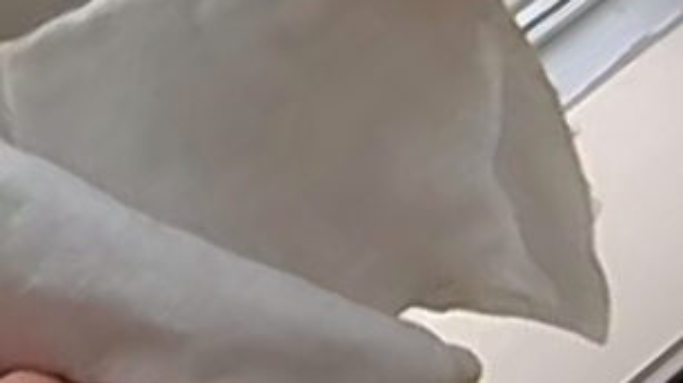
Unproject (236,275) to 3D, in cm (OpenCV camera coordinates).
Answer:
(-2.6, 2.0, 35.2)

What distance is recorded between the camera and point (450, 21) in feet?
1.113

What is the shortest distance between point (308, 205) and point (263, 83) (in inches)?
1.65

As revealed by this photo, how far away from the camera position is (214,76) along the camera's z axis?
345 mm

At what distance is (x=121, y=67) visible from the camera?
13.42 inches

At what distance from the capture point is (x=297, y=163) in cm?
36.5

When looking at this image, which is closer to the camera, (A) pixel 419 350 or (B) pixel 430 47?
(B) pixel 430 47

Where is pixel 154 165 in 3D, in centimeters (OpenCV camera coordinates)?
(-4.7, -0.6, 36.2)

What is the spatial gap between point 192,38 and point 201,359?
76 mm

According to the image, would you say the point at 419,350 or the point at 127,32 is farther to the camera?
the point at 419,350

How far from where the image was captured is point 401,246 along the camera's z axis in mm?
385

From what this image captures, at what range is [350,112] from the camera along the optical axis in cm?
35.4

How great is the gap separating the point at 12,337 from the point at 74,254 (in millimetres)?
24

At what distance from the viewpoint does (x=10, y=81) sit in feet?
1.142

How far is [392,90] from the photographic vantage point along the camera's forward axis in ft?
1.146

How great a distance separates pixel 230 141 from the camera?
1.174 feet

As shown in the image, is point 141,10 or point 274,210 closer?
point 141,10

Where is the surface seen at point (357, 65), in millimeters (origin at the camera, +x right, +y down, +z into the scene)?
(4, -30, 344)

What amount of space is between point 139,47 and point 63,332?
0.225ft

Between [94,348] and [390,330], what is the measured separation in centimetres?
8.0

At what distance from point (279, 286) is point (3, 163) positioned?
0.248 ft
